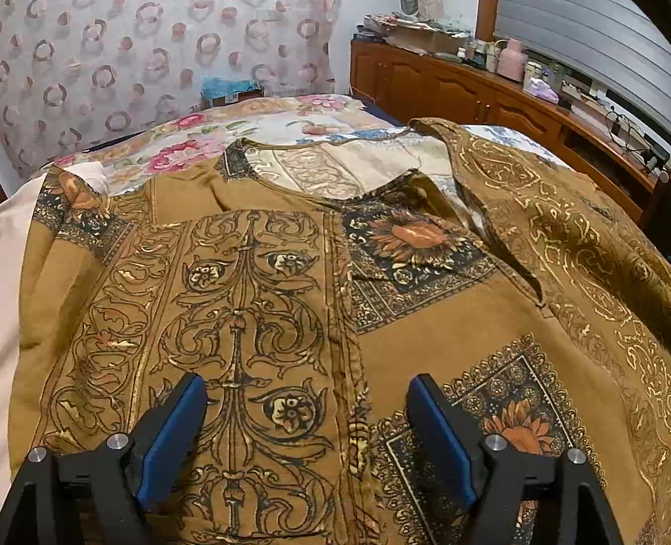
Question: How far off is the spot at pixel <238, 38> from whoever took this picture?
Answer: Approx. 1377 mm.

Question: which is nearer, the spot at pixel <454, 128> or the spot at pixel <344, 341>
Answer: The spot at pixel <344, 341>.

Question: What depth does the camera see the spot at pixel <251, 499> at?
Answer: Approx. 81 mm.

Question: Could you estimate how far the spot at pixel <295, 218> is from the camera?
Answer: Approx. 177 mm.

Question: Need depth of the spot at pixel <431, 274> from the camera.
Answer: Approx. 156 mm.

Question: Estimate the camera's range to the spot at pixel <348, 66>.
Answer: Approx. 1816 mm.

